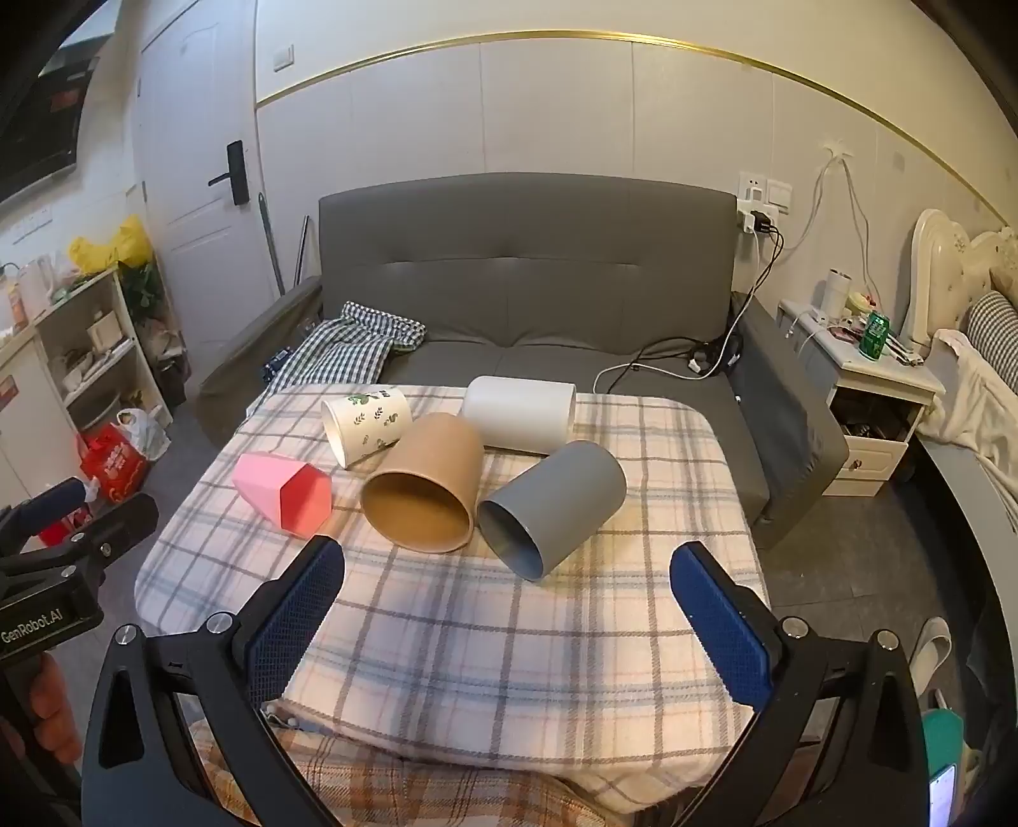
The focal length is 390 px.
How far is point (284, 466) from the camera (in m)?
0.293
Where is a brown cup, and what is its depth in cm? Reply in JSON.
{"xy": [418, 500], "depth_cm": 33.4}
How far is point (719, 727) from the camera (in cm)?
17.0
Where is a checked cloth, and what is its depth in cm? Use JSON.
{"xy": [581, 676], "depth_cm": 21.6}
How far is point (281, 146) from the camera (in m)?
0.871
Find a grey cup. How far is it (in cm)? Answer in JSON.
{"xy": [535, 521], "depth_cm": 24.4}
